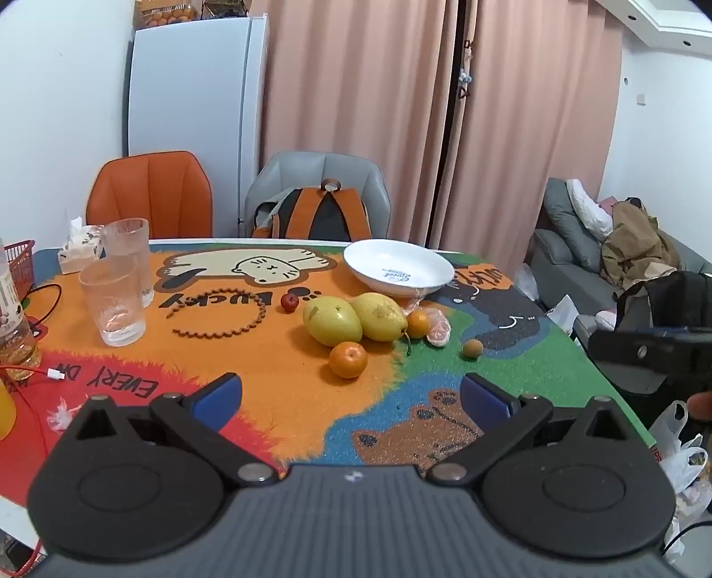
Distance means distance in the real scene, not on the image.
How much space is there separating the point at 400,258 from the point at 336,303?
30.0 cm

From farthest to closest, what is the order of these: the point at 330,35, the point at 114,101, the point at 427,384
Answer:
the point at 330,35, the point at 114,101, the point at 427,384

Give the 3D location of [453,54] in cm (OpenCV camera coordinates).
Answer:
(54.7, -131.0, 137.7)

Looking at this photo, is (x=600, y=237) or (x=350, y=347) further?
(x=600, y=237)

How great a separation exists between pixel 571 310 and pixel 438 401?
169.3cm

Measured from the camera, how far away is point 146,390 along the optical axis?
0.307 metres

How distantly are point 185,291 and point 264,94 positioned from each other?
135.4cm

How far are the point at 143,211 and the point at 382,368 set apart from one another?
3.517 ft

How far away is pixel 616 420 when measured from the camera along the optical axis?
67 mm

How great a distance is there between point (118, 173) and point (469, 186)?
178.0 cm

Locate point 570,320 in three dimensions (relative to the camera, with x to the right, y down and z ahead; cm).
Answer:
(121.0, 13.3, 154.4)

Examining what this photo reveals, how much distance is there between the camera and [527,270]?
6.856 feet

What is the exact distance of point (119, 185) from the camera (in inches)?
35.90

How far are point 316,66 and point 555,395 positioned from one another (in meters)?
1.710

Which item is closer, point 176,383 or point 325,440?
point 325,440

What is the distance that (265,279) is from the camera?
55.7 cm

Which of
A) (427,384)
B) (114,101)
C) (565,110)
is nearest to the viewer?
(427,384)

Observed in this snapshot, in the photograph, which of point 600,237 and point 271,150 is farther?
point 600,237

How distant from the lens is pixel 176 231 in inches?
42.55

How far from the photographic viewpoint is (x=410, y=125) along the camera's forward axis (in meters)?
1.616

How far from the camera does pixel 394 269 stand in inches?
25.24

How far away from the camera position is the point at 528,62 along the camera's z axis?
142.4 centimetres

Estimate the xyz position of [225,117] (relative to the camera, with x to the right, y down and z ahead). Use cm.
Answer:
(-47.4, -67.3, 104.8)
